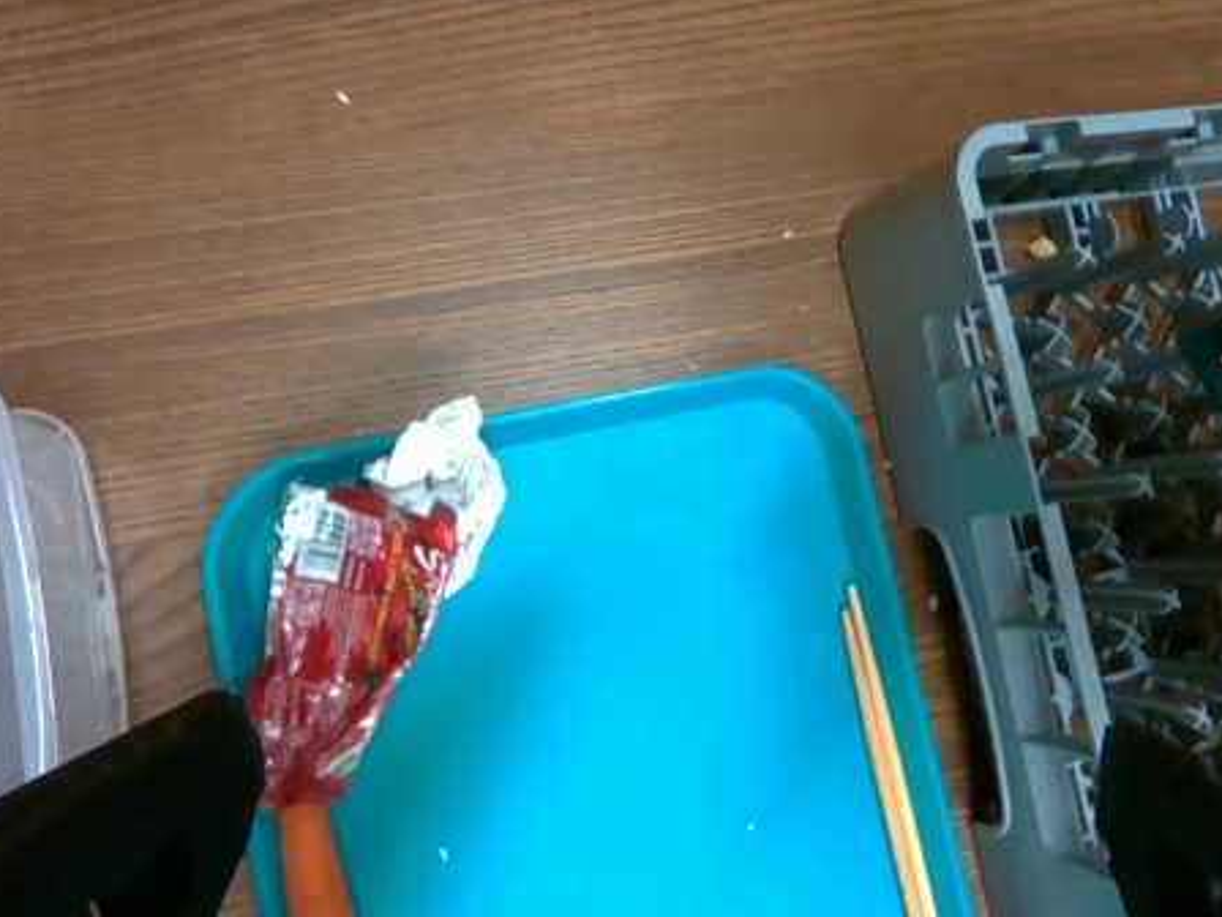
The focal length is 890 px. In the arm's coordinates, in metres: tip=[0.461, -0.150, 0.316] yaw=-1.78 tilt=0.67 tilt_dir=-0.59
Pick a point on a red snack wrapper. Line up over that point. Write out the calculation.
Red snack wrapper: pixel (366, 558)
Where the gripper would land: (475, 611)
Offset right in the picture ≈ -0.047 m
Offset up in the picture ≈ 0.023 m
Picture right, in the arm's axes = (cos(yaw), sin(yaw)) = (cos(-1.78), sin(-1.78)) = (-0.208, -0.978)
Picture up, in the arm's axes = (-sin(yaw), cos(yaw)) = (0.978, -0.208)
Move = offset right × picture right + offset up × picture up = -0.047 × (-0.208, -0.978) + 0.023 × (0.978, -0.208) = (0.032, 0.041) m
Goal = tip + move = (0.461, -0.150) + (0.032, 0.041) = (0.493, -0.109) m
Length of the move = √(0.032² + 0.041²) = 0.052 m
Lined up to begin with (within 0.02 m)? 0.052 ≥ 0.02, so no
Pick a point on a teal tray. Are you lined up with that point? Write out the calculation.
Teal tray: pixel (615, 768)
Where the gripper would land: (475, 611)
Offset right in the picture ≈ 0.066 m
Offset up in the picture ≈ -0.070 m
Picture right, in the arm's axes = (cos(yaw), sin(yaw)) = (cos(-1.78), sin(-1.78)) = (-0.208, -0.978)
Picture up, in the arm's axes = (-sin(yaw), cos(yaw)) = (0.978, -0.208)
Move = offset right × picture right + offset up × picture up = 0.066 × (-0.208, -0.978) + (-0.070) × (0.978, -0.208) = (-0.082, -0.050) m
Goal = tip + move = (0.461, -0.150) + (-0.082, -0.050) = (0.379, -0.200) m
Length of the move = √((-0.082)² + (-0.050)²) = 0.096 m
Lined up (within 0.02 m)? 0.096 ≥ 0.02, so no
